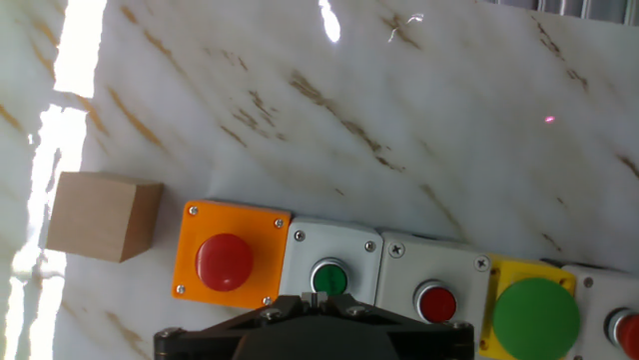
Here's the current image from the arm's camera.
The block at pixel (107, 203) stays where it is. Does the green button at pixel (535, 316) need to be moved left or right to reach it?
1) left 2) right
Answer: 1
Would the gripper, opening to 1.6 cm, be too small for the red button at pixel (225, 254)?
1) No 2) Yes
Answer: 2
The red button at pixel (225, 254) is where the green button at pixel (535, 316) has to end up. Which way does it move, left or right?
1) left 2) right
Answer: 1
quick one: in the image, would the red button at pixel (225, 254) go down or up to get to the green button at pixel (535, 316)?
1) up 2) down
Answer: 2
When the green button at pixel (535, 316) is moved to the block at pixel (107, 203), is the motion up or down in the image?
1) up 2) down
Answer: 1
